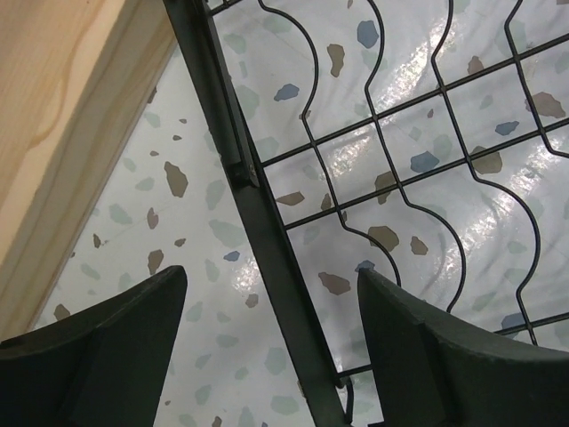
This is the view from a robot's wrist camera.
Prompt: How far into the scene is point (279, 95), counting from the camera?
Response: The estimated depth of point (279, 95) from the camera is 212 mm.

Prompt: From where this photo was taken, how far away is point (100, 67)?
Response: From where the picture was taken, point (100, 67) is about 181 mm away.

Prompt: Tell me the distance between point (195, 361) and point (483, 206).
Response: Measured in 3D, the distance from point (195, 361) to point (483, 206) is 210 mm.

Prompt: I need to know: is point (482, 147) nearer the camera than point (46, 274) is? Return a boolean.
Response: True

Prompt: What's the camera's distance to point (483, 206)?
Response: Seen from the camera, point (483, 206) lies at a depth of 195 mm.

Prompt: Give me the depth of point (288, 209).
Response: Point (288, 209) lies at roughly 217 mm from the camera.

